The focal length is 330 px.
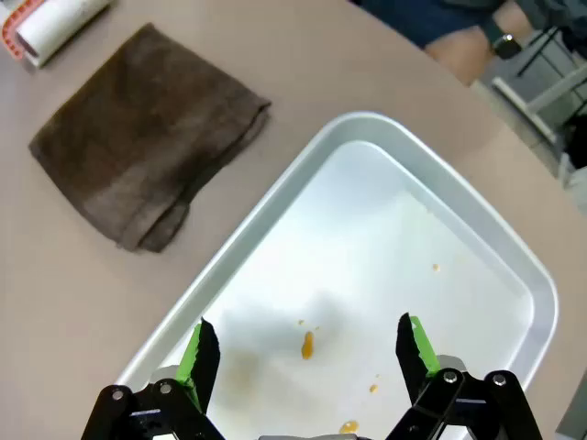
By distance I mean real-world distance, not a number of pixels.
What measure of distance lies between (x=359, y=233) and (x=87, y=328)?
23.2 centimetres

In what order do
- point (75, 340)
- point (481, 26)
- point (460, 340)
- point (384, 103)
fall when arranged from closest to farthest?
point (75, 340)
point (460, 340)
point (384, 103)
point (481, 26)

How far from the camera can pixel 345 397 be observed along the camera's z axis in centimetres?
23.9

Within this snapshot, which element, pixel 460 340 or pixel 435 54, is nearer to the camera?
pixel 460 340

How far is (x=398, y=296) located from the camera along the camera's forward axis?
260 millimetres

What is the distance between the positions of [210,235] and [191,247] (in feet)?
0.058

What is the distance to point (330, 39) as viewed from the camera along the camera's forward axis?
296 mm

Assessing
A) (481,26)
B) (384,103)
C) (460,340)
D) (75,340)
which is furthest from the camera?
(481,26)

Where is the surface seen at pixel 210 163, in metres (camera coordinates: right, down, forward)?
(-0.062, -0.047, 0.244)

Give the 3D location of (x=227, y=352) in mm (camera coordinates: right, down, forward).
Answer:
(-49, 93, 233)

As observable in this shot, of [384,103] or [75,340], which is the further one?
[384,103]

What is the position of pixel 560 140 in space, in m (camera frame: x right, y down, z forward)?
(1.195, -0.383, 1.124)

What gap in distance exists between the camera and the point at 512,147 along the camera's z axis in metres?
0.308

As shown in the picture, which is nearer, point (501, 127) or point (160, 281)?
point (160, 281)

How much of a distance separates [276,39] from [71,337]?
1.054 ft

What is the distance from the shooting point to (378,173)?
27.4cm

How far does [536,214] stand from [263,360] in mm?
313

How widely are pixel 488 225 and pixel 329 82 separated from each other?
19.5 centimetres

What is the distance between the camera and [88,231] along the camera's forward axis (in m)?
0.234

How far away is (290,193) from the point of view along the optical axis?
24.8cm

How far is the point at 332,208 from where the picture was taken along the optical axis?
26.4cm

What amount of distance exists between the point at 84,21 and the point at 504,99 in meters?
1.436

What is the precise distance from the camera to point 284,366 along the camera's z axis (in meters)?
0.238
